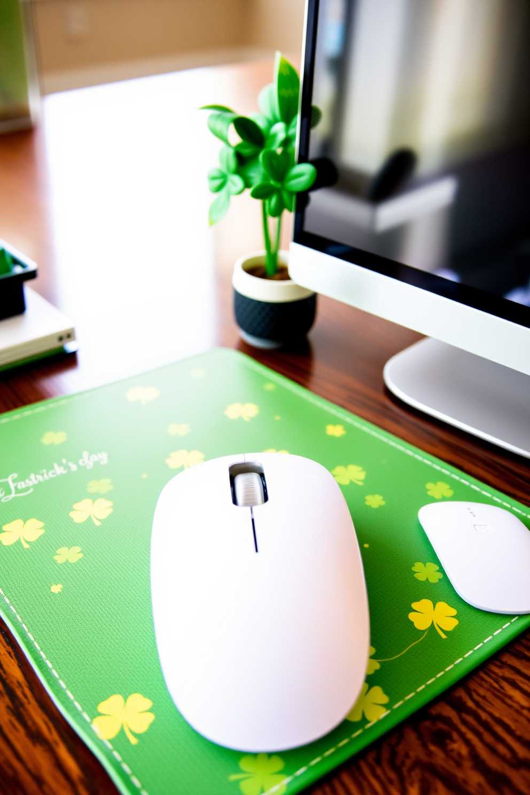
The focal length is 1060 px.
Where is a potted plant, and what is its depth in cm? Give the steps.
Pixel: (277, 193)
Opposite edges: (270, 346), (277, 52)
Apparent size = √((277 - 270)² + (346 - 52)²) = 294 px
True size ≈ 20.5 cm
Depth = focal length × true size / apparent size = 1060 × 20.5 / 294 = 73.9 cm
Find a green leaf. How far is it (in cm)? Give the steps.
Pixel: (286, 88)
Opposite edges: (280, 52), (289, 122)
Apparent size = √((289 - 280)² + (122 - 52)²) = 71 px
True size ≈ 4.8 cm
Depth = focal length × true size / apparent size = 1060 × 4.8 / 71 = 71.7 cm
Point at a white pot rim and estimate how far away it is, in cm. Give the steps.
Pixel: (265, 285)
Opposite edges: (233, 269), (308, 297)
Apparent size = √((308 - 233)² + (297 - 269)²) = 80 px
True size ≈ 5.9 cm
Depth = focal length × true size / apparent size = 1060 × 5.9 / 80 = 78.2 cm
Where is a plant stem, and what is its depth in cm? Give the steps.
Pixel: (267, 247)
Opposite edges: (263, 202), (271, 275)
Apparent size = √((271 - 263)² + (275 - 202)²) = 73 px
True size ≈ 5.6 cm
Depth = focal length × true size / apparent size = 1060 × 5.6 / 73 = 81.3 cm
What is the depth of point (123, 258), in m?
0.940
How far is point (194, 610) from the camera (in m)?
0.546
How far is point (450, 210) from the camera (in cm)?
68.2
